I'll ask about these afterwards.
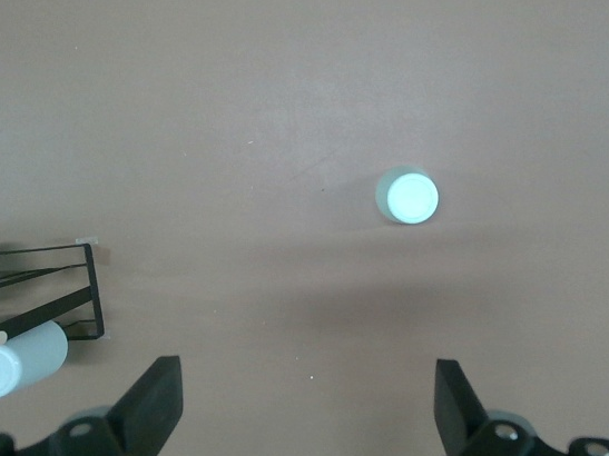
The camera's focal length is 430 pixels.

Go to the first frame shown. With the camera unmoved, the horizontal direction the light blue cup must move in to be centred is right.
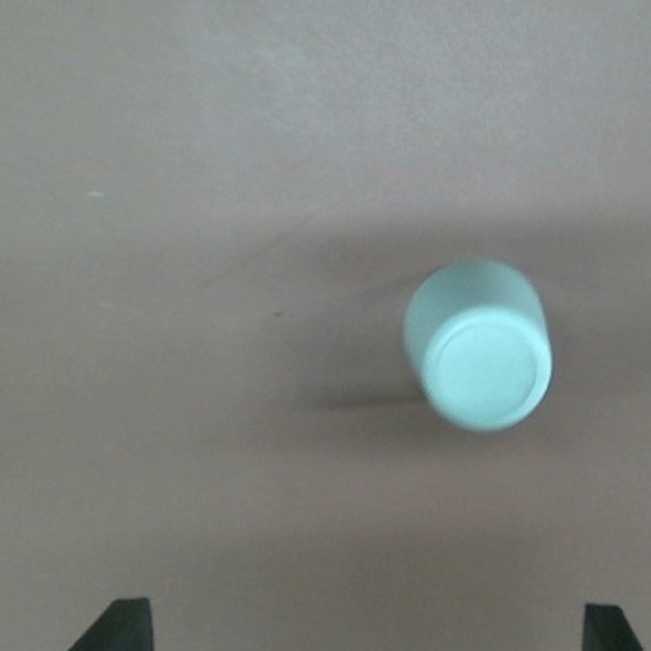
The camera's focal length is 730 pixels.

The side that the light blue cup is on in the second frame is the right.
